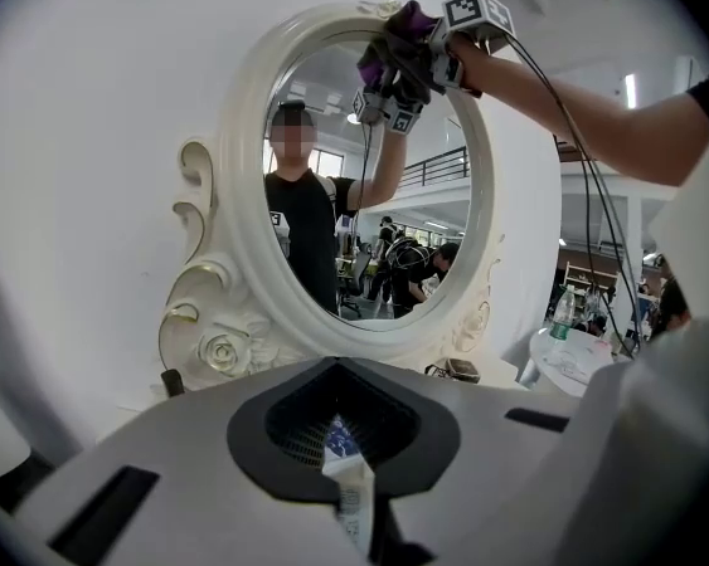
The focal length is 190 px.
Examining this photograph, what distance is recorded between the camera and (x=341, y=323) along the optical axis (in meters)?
0.265

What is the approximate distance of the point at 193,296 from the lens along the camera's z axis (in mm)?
165

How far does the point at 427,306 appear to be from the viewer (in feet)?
1.266

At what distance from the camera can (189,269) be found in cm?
15.4

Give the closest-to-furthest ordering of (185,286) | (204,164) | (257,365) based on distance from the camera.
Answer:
(204,164) < (185,286) < (257,365)

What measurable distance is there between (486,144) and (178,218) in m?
0.575

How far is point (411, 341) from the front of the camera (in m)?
0.319

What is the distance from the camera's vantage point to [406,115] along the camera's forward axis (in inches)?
11.47

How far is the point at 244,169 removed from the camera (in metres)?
0.150

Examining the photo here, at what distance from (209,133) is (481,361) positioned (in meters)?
0.661

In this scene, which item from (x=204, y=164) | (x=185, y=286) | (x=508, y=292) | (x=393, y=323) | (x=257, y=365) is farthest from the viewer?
(x=508, y=292)

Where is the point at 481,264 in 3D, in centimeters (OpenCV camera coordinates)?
(27.6, -3.6, 37.4)

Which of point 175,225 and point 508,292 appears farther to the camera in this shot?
point 508,292

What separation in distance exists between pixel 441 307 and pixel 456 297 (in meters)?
0.039

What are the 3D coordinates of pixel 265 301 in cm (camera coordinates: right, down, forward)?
(-9.7, 2.1, 19.4)

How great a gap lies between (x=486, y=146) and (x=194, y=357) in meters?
0.652

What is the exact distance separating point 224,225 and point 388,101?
0.384m

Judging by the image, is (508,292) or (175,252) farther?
(508,292)

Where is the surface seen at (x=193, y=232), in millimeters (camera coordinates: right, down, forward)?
(-164, -50, 150)

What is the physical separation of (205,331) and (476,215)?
21.44 inches

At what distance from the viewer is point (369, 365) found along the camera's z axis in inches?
3.90

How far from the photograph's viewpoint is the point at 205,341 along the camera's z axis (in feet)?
0.559
